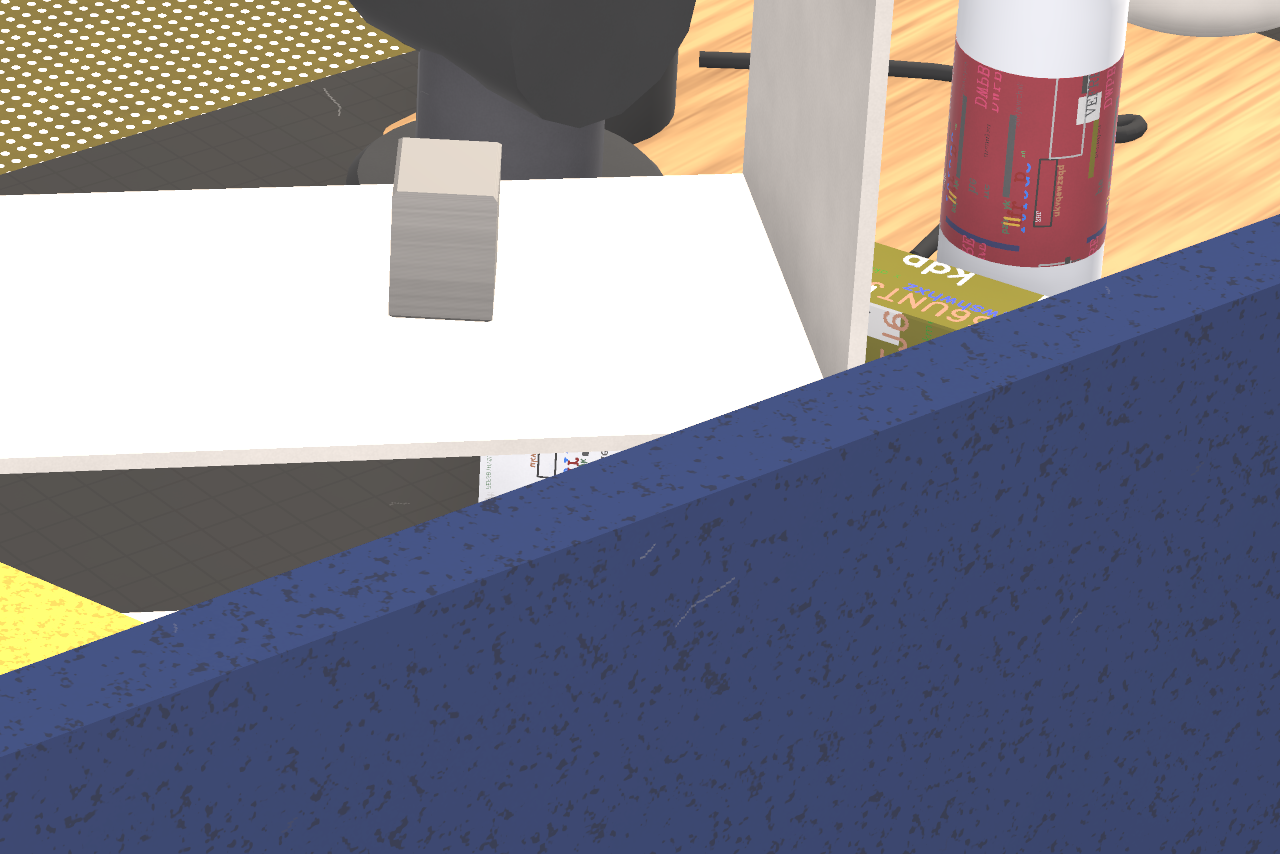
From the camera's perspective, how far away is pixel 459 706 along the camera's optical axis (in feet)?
3.08

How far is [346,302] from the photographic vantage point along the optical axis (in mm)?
1715

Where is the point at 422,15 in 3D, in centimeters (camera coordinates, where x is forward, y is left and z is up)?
(200.7, 7.7, 14.6)

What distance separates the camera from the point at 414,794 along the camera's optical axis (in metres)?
0.94

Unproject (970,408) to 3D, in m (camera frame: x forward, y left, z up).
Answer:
(0.993, -0.058, 0.003)

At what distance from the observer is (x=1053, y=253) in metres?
2.02

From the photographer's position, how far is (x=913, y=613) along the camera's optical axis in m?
1.01

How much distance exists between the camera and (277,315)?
170.5 centimetres

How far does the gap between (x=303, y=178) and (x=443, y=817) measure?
3.949 ft

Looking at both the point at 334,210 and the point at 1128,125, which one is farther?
the point at 1128,125

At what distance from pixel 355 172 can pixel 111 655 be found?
1.17 meters

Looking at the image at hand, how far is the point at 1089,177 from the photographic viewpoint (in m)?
2.01

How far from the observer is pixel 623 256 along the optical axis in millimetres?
1750

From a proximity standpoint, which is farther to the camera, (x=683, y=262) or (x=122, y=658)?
(x=683, y=262)

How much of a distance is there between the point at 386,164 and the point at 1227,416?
3.461ft

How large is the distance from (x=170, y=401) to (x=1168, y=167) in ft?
2.08

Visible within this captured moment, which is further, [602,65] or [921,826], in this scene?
[602,65]
